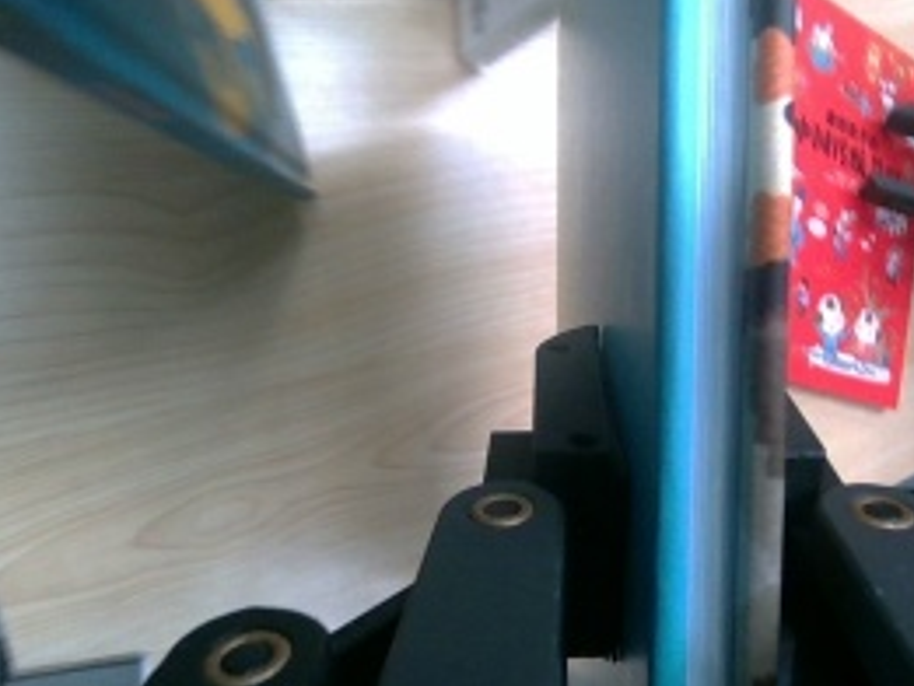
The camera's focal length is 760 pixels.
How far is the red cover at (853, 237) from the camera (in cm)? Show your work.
Physical span ≈ 24.3 cm
Opposite edges: (842, 394), (868, 30)
Apparent span = √((868 − 842)² + (394 − 30)²) = 365 px
Depth = focal length × physical span ÷ apparent span = 760 × 24.3 ÷ 365 = 50.6 cm
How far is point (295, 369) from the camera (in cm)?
32.1
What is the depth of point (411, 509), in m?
0.350
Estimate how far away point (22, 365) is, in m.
0.269
